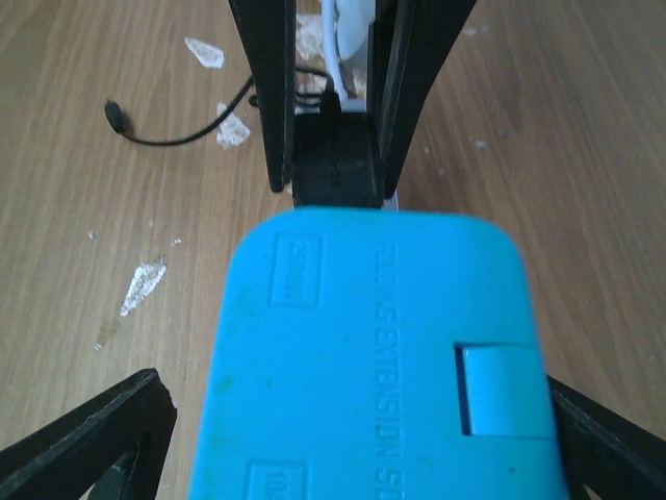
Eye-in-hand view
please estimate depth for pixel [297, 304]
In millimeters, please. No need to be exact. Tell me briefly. Around 70 millimeters.
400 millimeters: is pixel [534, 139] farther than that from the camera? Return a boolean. False
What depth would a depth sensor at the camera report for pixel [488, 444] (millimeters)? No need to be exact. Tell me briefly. Its depth is about 62 millimeters.
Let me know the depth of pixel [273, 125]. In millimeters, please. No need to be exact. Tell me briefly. It's roughly 111 millimeters from the lens.
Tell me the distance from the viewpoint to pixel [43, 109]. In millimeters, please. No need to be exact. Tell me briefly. Approximately 233 millimeters.
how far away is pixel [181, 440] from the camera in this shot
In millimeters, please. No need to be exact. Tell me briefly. I'd estimate 156 millimeters.
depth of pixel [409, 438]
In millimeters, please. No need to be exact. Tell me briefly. Its depth is about 62 millimeters.
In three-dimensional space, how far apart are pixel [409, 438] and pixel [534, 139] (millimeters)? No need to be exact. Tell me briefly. That's roughly 202 millimeters.
